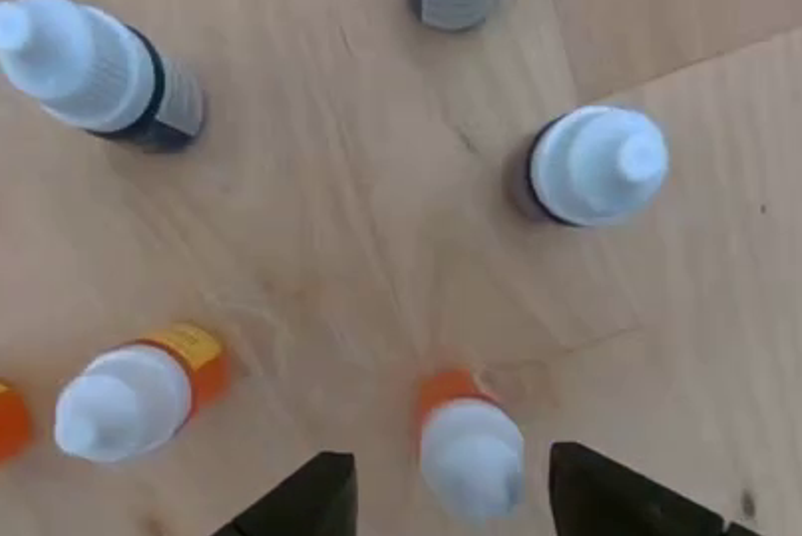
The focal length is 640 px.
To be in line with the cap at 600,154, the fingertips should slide 1.7 cm right.
